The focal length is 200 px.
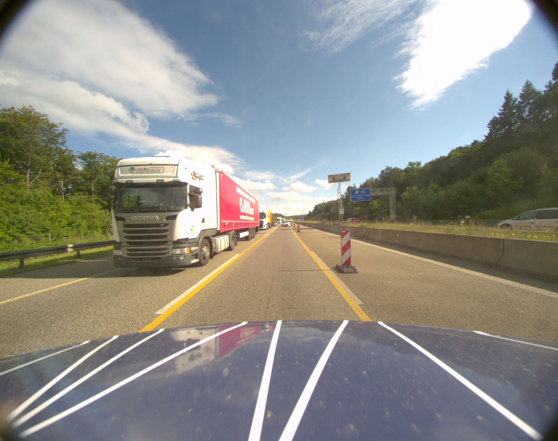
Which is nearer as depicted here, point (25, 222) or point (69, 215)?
point (25, 222)

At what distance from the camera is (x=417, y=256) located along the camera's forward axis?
8095 mm

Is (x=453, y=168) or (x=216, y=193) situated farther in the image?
(x=453, y=168)

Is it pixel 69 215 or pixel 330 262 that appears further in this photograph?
pixel 69 215

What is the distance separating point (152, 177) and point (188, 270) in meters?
2.90

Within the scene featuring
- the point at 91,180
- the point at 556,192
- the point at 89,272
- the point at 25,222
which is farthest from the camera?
the point at 91,180

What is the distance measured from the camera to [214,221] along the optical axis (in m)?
8.04

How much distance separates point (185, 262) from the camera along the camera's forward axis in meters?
5.82

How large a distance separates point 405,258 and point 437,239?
63.4 inches

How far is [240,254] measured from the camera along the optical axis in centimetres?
1007

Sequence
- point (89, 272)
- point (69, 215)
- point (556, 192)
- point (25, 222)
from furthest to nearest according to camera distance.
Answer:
point (556, 192)
point (69, 215)
point (25, 222)
point (89, 272)

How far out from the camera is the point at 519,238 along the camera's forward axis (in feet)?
19.8

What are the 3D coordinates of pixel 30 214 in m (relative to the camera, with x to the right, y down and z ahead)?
(-18.86, -0.64, 14.79)

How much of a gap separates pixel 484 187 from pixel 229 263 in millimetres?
42503

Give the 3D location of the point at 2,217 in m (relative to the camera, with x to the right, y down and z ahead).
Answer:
(-18.74, -0.37, 13.21)

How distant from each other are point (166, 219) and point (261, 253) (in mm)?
5165

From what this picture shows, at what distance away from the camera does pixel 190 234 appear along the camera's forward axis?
6.04 m

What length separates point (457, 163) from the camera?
66930 mm

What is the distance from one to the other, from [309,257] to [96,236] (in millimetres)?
20371

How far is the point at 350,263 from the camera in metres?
5.80

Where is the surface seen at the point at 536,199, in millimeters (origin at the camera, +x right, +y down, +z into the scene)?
(34818, -3192, 26575)

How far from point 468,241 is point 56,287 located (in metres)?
12.9

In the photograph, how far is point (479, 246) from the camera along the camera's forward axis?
6346mm
